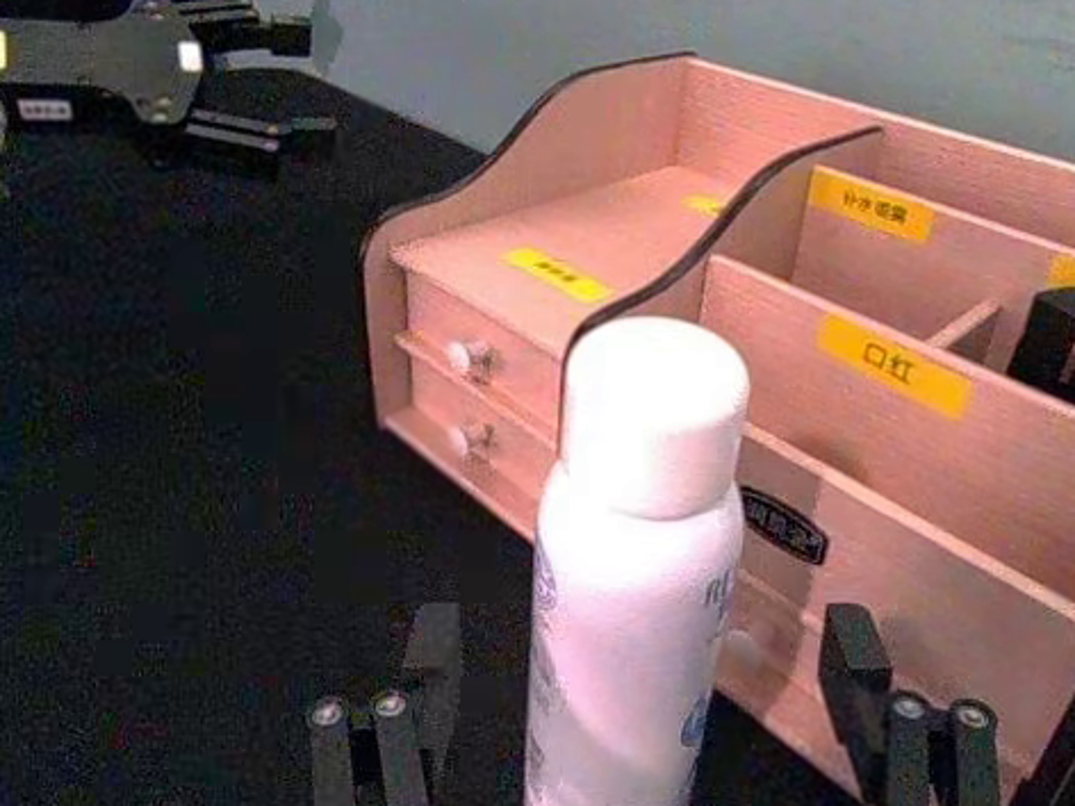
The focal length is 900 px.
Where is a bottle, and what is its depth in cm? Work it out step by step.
Position in the image: (638, 529)
Edges: (536, 569), (732, 579)
Size in pixels = √((732 − 536)² + (579 − 569)²) = 196 px
Actual size ≈ 4.0 cm
Distance = focal length × actual size ÷ size in pixels = 900 × 4.0 ÷ 196 = 18.4 cm
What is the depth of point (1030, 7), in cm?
39.5
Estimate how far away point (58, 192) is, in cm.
58.5
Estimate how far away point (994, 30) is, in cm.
40.9
